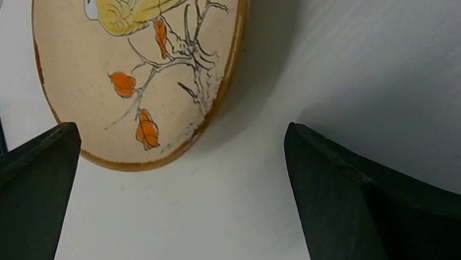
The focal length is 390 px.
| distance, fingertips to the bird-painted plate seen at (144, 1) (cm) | 8.9 |
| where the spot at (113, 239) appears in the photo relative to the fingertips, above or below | below |
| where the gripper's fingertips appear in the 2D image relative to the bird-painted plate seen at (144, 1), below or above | below |
